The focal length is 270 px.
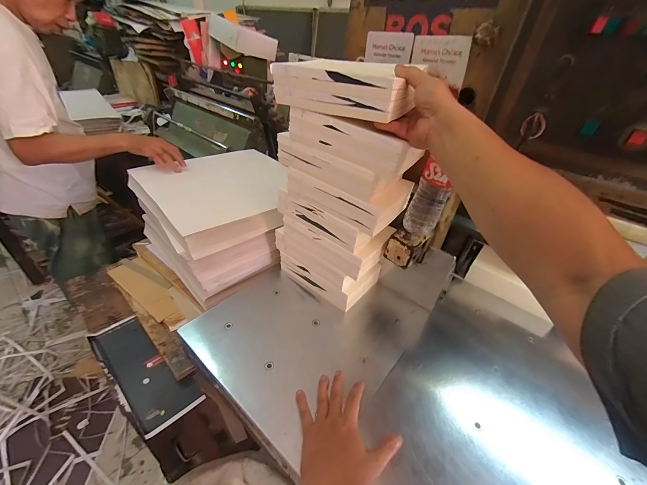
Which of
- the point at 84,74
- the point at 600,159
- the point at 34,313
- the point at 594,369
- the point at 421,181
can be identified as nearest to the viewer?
the point at 594,369

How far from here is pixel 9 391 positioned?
3.538ft

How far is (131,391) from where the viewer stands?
56.5cm

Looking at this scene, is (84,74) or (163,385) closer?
(163,385)

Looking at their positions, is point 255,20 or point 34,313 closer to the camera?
point 34,313

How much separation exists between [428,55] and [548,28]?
0.584ft

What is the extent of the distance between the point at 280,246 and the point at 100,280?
1.773ft

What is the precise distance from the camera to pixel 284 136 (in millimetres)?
530

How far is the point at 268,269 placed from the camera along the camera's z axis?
764 millimetres

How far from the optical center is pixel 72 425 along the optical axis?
1.046 m

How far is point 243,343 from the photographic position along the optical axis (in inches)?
21.93

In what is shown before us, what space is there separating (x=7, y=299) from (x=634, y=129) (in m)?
2.278

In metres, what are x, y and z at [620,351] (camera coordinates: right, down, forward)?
(0.211, 0.077, 0.195)

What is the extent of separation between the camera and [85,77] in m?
1.864

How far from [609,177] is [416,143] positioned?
0.826 ft

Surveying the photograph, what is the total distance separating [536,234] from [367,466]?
1.231 ft

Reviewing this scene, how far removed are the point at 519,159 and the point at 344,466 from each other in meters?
0.438

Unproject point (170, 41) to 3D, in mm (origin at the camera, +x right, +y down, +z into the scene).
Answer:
(-747, -984, 1342)

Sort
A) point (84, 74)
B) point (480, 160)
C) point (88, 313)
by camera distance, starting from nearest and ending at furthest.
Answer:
point (480, 160)
point (88, 313)
point (84, 74)

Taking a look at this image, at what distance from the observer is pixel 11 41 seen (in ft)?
2.143

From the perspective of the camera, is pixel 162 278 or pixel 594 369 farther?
pixel 162 278

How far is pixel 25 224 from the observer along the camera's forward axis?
0.891 metres

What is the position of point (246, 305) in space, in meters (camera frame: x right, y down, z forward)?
(-0.176, 0.144, 0.623)
